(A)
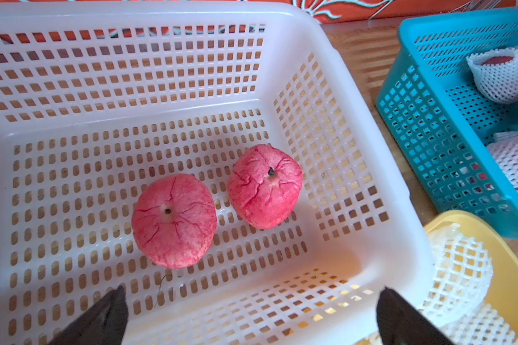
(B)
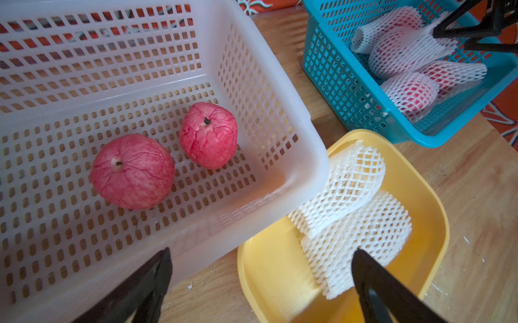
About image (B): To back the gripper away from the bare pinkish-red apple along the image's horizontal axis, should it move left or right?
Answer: right
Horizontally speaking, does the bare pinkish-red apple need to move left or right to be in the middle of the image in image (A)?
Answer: right
